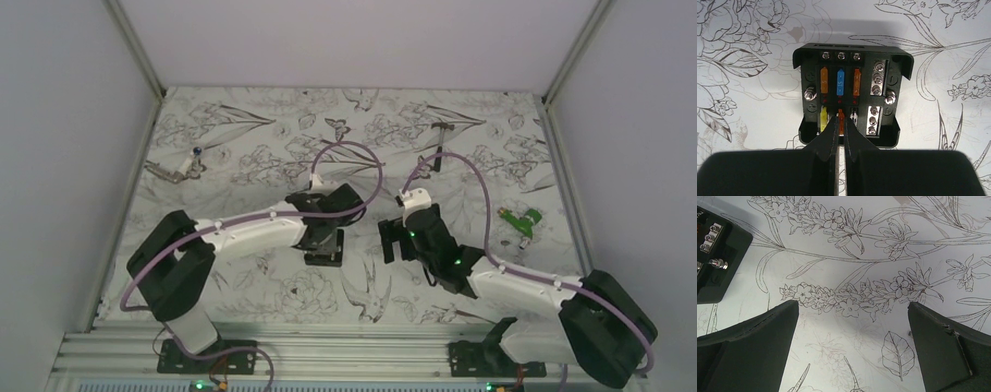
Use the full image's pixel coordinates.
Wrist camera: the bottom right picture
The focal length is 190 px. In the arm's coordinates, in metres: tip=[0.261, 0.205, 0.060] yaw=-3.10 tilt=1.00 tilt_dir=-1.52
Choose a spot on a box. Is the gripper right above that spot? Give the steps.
Box: at (719, 268)
Going straight down, the gripper lands at: (851, 305)
Error right in the image ~ -0.131 m
Error up in the image ~ 0.036 m
Image right, in the arm's axes = (cos(yaw), sin(yaw)) = (cos(-3.10), sin(-3.10)) = (-0.999, -0.042)
Image up, in the arm's axes = (-sin(yaw), cos(yaw)) = (0.042, -0.999)
Move = error right * image right + error up * image up = -0.131 * (-0.999, -0.042) + 0.036 * (0.042, -0.999) = (0.132, -0.030) m
New position = tip + move = (0.261, 0.205) + (0.132, -0.030) = (0.393, 0.175) m
Distance to move = sqrt(0.132**2 + (-0.030)**2) = 0.135 m
Lined up (within 0.02 m)? 0.135 >= 0.02, so no
